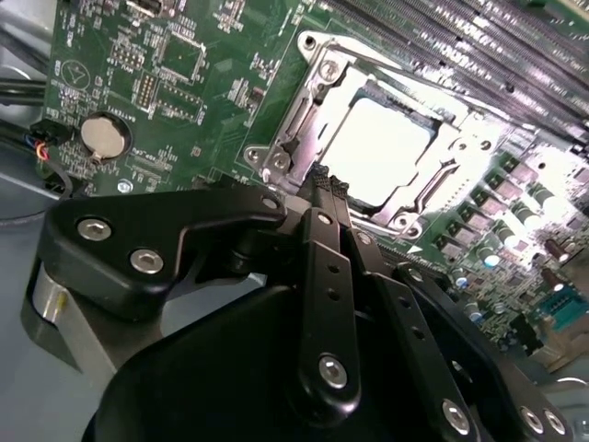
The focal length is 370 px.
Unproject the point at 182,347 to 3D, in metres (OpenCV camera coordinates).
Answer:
(-0.019, 0.022, 0.063)

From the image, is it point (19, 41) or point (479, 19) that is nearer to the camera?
point (479, 19)

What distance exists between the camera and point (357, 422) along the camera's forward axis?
0.211ft

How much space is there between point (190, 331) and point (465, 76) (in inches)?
5.85

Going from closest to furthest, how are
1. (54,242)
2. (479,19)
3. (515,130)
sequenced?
(54,242) < (479,19) < (515,130)

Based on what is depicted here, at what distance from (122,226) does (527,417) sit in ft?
0.312

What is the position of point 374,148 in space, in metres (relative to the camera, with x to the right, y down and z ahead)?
(0.037, -0.032, 0.164)

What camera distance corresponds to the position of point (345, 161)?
16.8cm

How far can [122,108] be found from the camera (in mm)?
166

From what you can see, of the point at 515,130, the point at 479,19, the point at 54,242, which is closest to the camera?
the point at 54,242

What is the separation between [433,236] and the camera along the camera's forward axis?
0.198 m

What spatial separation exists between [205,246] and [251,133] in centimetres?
8.9

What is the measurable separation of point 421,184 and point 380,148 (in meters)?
0.029

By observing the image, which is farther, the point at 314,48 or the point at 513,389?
the point at 314,48

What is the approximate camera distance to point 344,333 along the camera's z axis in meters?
0.072

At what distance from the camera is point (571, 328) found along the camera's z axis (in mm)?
212

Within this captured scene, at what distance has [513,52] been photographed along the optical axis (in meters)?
0.146

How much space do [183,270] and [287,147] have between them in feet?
0.303

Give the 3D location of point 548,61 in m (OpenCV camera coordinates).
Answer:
(0.105, -0.065, 0.148)

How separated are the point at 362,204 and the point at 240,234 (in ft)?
0.312

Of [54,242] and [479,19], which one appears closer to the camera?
[54,242]

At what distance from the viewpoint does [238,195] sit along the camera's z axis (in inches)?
4.22

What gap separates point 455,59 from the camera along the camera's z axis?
149 millimetres
